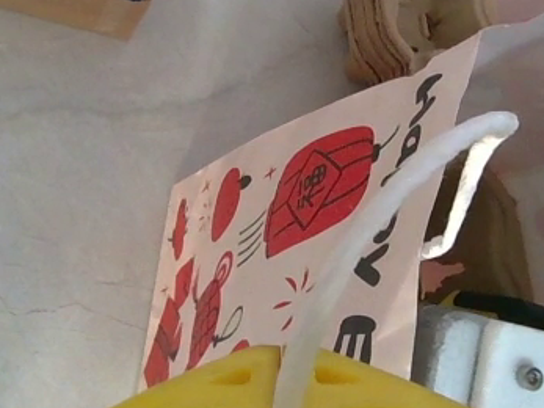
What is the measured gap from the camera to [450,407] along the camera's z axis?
7.2cm

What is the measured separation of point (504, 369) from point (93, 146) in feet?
0.992

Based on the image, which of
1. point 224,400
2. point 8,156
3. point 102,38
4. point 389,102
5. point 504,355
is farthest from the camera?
point 102,38

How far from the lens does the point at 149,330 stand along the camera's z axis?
373mm

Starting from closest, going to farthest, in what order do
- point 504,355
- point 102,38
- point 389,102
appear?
point 504,355 → point 389,102 → point 102,38

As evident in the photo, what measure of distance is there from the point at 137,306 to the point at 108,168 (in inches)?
3.41

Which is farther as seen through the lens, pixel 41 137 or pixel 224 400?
pixel 41 137

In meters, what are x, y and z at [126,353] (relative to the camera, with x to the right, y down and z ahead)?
(-0.086, 0.088, 0.375)

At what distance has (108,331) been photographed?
0.372m

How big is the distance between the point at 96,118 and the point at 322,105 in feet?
0.554

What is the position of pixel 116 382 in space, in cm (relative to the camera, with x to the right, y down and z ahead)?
(-9.0, 10.3, 36.9)

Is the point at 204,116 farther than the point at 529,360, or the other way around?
the point at 204,116

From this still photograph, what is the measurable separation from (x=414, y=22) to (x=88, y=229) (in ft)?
0.919

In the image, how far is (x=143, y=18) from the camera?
0.411m

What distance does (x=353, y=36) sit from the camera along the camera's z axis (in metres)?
0.421

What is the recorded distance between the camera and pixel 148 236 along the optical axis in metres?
0.391

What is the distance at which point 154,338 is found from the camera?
351 millimetres

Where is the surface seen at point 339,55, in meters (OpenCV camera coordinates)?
(0.053, -0.117, 0.479)

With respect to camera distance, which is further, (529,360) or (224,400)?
(529,360)

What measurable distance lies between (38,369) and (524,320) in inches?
10.64

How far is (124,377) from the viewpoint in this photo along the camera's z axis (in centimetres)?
37.2

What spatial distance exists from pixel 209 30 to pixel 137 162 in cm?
11.2

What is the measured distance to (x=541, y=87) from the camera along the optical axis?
20.2 cm
